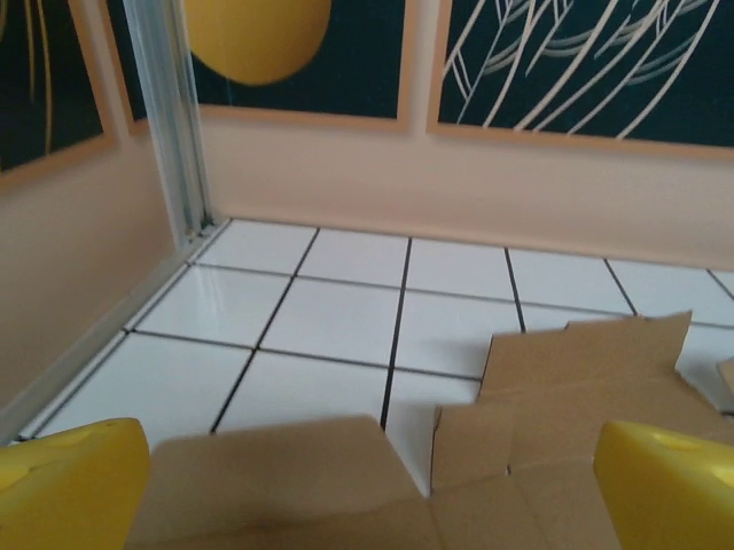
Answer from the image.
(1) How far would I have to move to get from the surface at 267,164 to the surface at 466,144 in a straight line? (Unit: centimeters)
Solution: About 21.8cm.
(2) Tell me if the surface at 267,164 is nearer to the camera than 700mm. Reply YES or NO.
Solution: YES.
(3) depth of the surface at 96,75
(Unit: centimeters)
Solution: About 38.4cm.
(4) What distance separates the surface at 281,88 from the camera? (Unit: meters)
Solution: About 0.465m.
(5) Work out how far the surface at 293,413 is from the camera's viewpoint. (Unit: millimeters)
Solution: About 282mm.
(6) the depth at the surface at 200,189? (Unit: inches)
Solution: About 20.8in.
